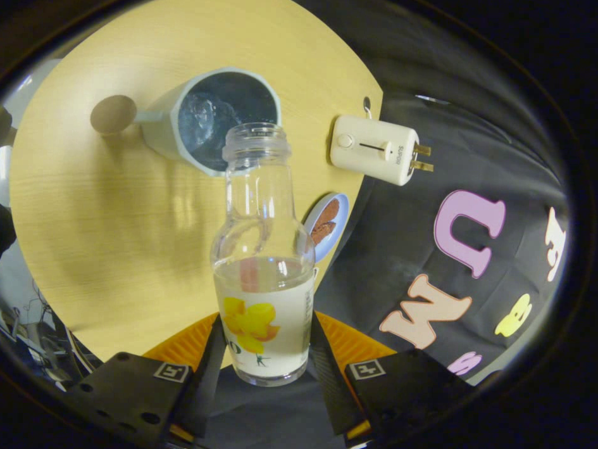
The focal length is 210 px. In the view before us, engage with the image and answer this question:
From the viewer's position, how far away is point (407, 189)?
0.74 meters

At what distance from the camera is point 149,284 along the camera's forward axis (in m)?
0.23

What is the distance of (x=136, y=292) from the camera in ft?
0.71

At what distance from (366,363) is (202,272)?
0.29 meters

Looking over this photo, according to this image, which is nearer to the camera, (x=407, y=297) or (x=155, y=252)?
(x=155, y=252)

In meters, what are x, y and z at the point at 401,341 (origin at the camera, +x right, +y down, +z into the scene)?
(0.456, 0.545, 0.656)

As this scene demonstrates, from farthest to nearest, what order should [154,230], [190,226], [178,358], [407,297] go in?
1. [407,297]
2. [190,226]
3. [154,230]
4. [178,358]

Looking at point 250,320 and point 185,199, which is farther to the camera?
point 185,199

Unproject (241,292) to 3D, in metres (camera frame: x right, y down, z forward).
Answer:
(-0.028, 0.039, 0.095)

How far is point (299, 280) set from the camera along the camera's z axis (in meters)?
0.10

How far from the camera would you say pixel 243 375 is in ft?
0.35

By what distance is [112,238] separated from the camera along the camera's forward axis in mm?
171

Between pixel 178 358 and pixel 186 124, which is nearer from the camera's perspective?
pixel 178 358

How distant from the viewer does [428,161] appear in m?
0.68

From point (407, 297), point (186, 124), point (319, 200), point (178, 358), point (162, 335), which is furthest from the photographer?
point (407, 297)

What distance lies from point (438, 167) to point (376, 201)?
32.6cm

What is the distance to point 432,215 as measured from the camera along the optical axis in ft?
2.23

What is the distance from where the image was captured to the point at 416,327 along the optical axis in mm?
637

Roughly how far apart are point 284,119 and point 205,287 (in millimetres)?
343

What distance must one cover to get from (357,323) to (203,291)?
734 millimetres

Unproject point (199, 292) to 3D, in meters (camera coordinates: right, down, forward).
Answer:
(-0.166, 0.134, 0.305)

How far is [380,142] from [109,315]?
581 millimetres

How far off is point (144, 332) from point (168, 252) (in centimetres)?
20.8
